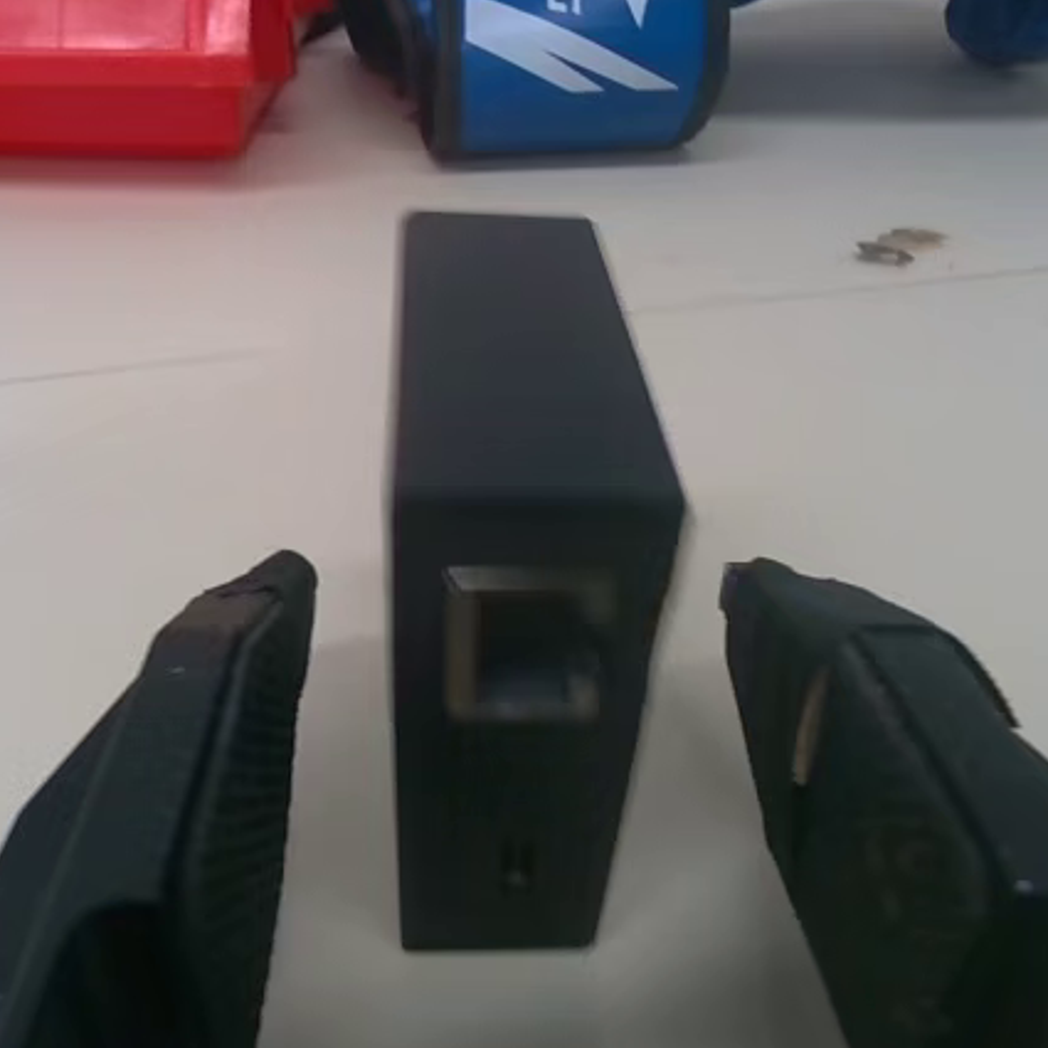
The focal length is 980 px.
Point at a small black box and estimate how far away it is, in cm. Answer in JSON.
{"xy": [536, 491], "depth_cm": 7.4}
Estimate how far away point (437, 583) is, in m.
0.077
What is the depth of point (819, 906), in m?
0.086
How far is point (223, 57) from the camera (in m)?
0.236
